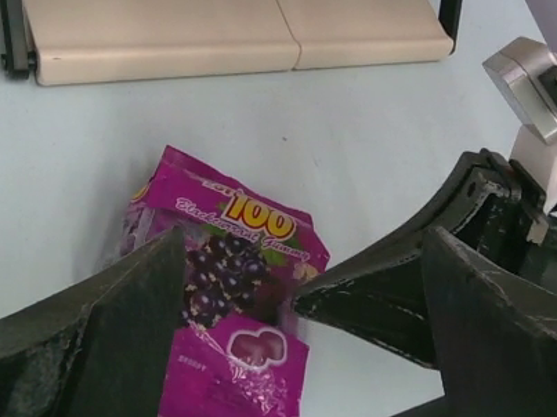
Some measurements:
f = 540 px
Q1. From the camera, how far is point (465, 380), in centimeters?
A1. The distance from the camera to point (465, 380) is 11.3 centimeters.

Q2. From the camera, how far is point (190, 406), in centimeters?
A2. The distance from the camera to point (190, 406) is 31.1 centimeters.

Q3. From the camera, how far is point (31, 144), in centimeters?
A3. The distance from the camera to point (31, 144) is 38.2 centimeters.

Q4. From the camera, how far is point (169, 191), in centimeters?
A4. The distance from the camera to point (169, 191) is 34.7 centimeters.

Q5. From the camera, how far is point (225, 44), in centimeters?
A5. The distance from the camera to point (225, 44) is 46.2 centimeters.

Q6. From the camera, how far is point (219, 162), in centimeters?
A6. The distance from the camera to point (219, 162) is 44.6 centimeters.

